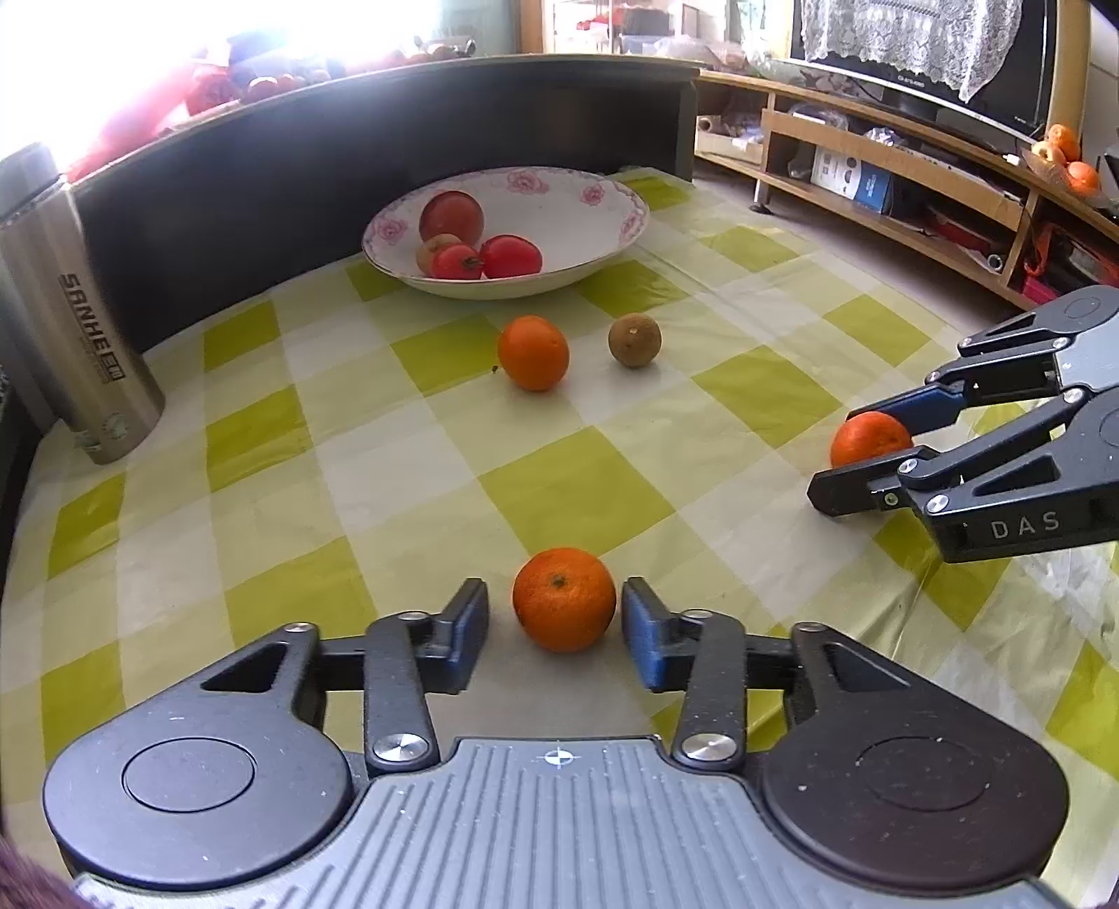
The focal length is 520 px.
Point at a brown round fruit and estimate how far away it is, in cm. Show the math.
Position in the image: (635, 340)
Endpoints: (635, 312), (635, 368)
Apparent span = 368 - 312 = 56 px
Real span: about 2.7 cm
Distance = focal length * real span / apparent span = 520 * 2.7 / 56 = 25.1 cm
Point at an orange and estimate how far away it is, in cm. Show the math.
Position in the image: (562, 601)
Endpoints: (543, 551), (588, 648)
Apparent span = sqrt((588 - 543)^2 + (648 - 551)^2) = 107 px
Real span: about 3.1 cm
Distance = focal length * real span / apparent span = 520 * 3.1 / 107 = 15.1 cm
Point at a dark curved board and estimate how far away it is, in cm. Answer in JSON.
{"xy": [419, 119], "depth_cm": 30.5}
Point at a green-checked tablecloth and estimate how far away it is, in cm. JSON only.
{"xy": [574, 489], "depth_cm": 20.2}
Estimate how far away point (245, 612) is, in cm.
16.3
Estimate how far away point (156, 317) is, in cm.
28.1
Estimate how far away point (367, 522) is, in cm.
19.2
